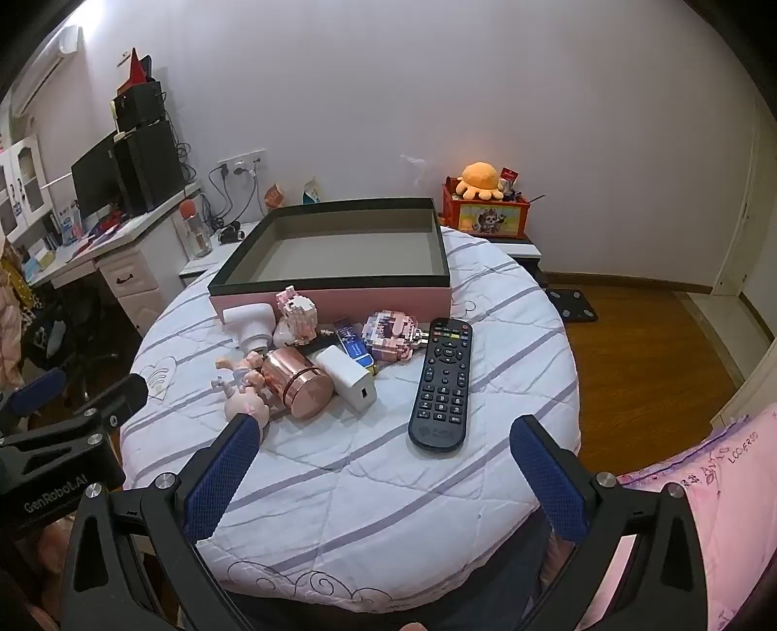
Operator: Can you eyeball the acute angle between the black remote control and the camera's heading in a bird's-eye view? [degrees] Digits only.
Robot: 16
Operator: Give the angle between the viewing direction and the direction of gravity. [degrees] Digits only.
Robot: 48
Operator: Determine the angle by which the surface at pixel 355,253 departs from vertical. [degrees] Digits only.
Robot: 89
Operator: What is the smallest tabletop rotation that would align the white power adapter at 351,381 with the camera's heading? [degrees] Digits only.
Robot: 45
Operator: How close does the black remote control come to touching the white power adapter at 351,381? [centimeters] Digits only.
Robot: 3.5
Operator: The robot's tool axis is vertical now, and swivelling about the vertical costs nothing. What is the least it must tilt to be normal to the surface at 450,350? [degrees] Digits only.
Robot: 3
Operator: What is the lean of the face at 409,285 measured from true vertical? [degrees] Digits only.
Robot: 11
